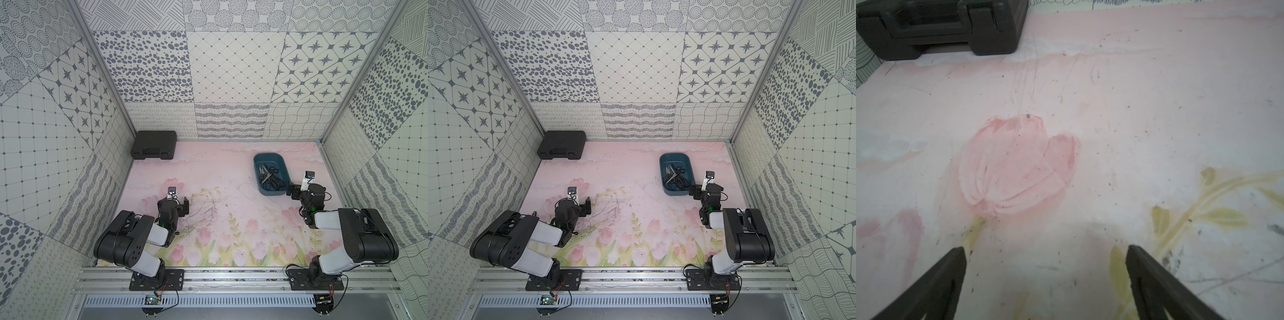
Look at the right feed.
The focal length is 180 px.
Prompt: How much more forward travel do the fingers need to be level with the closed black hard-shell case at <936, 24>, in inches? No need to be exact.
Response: Still 10 in.

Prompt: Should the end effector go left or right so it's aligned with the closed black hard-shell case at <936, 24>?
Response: Easy: left.

